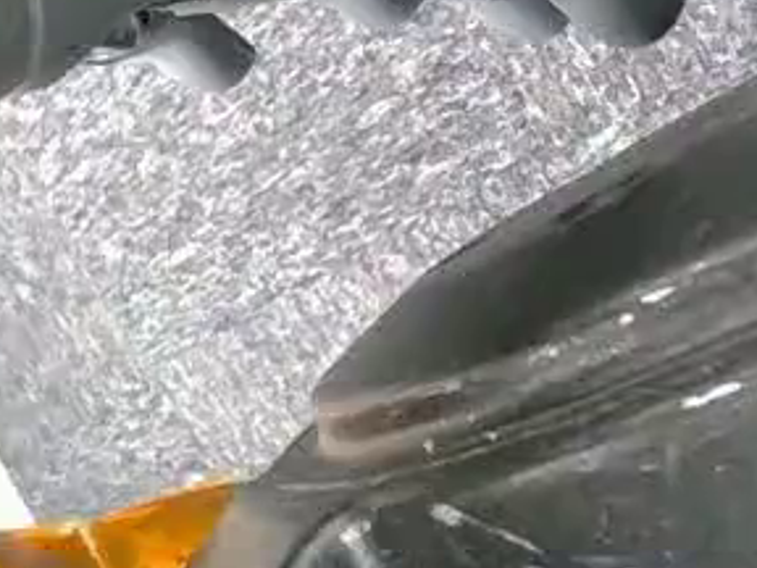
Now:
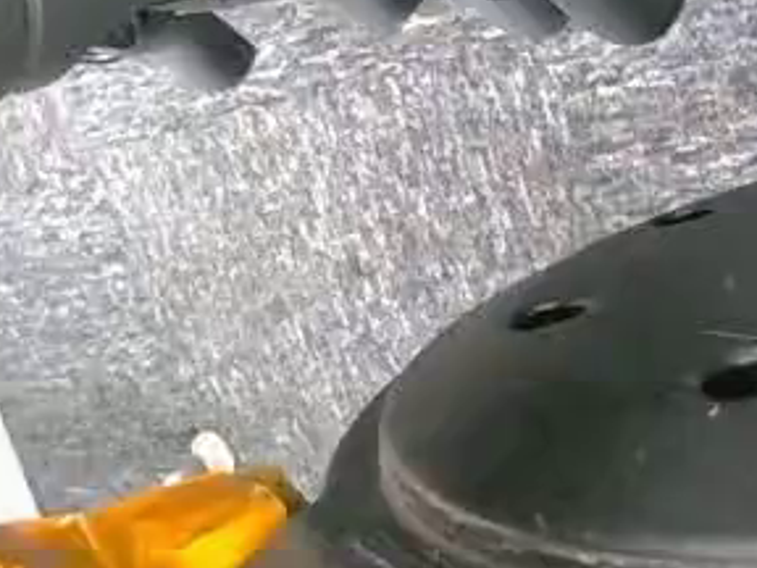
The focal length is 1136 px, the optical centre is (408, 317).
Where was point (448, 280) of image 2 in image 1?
hidden
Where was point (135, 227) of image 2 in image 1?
[208, 433]
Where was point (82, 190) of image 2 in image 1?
[152, 409]
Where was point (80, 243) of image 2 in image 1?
[159, 461]
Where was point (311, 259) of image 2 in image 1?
hidden
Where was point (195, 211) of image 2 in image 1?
[261, 404]
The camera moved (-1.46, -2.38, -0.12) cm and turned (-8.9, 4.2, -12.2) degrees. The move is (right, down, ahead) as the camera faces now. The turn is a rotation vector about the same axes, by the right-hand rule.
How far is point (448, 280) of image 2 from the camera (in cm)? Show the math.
Match in image 1: hidden, so can't triangulate
Estimated depth ≈ 93.3 cm
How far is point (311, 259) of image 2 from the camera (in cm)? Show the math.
Match in image 1: hidden, so can't triangulate
Estimated depth ≈ 103.7 cm
